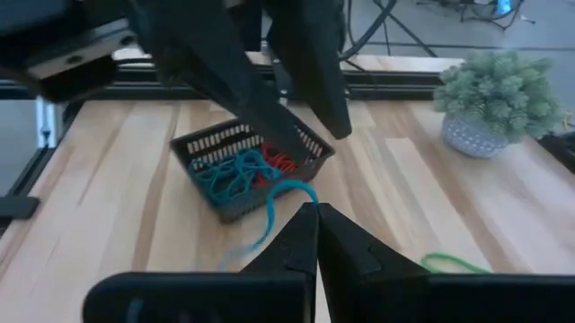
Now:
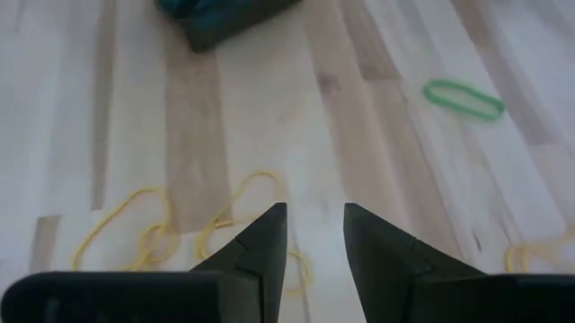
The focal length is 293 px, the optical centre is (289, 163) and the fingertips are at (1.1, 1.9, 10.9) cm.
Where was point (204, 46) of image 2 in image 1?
[231, 219]
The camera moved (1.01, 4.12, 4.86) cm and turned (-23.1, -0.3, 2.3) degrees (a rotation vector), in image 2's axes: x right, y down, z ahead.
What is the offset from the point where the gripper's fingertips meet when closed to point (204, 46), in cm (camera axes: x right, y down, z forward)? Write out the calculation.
Same point in image 1: (231, 219)
Lens distortion: small
Without the rotation = (231, 219) rotated by (23.1, 0.3, -2.3) degrees = (232, 102)
Disparity in y = 102 − 46 = 56 px
Pixels from centre = 102 − 163 = -61 px
Depth = (focal length × move down − pixels from centre × move ahead) ÷ disparity = (293 × 4.12 − (-61) × 4.86) ÷ 56 = (1207.16 − (-296.46)) ÷ 56 = 1503.62 ÷ 56 = 26.9 cm
Right of the camera ≈ -7.9 cm
Down from the camera ≈ -11.0 cm
Offset = (right, down, depth) − fingertips = (-7.9, -11.0, 26.9) − (1.1, 1.9, 10.9) = (-9.0, -12.9, 16.0) cm
Would closing now pinch that exact spot? no
